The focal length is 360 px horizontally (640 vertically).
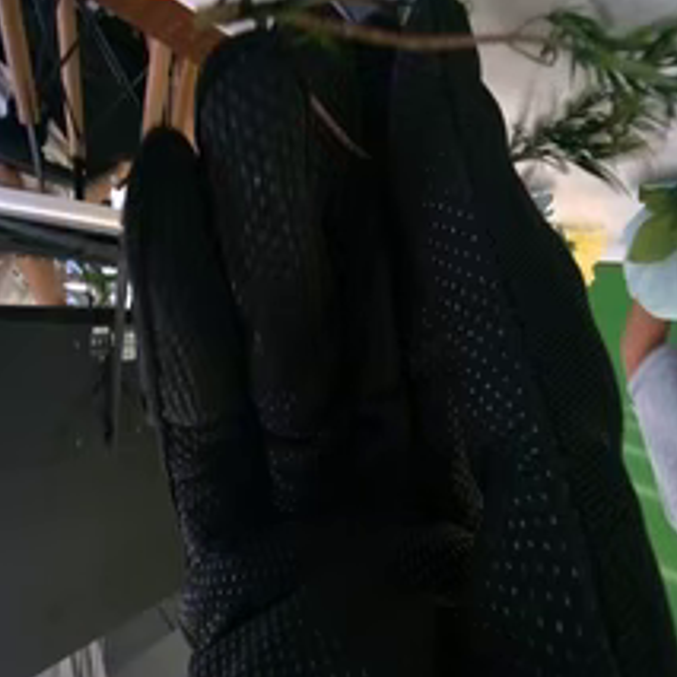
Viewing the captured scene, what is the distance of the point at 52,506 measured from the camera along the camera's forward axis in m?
0.574

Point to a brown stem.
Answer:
(411, 39)

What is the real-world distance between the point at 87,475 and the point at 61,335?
139 millimetres

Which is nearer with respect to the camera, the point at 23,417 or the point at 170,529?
the point at 23,417

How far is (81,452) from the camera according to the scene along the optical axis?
1.970 feet

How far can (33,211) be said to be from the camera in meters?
0.436

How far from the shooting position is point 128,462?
0.663 metres

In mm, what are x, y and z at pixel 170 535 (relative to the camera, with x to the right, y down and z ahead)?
(-343, 226, 744)

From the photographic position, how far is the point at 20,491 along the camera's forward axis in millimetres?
542

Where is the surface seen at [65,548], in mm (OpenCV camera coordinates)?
(-440, 190, 591)

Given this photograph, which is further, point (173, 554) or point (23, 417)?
point (173, 554)

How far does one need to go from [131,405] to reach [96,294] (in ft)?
0.428

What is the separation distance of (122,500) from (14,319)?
23.8cm

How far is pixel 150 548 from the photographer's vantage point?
713mm

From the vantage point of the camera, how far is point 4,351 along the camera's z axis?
515 millimetres

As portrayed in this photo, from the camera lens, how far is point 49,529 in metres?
0.573

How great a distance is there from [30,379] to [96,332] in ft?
0.301
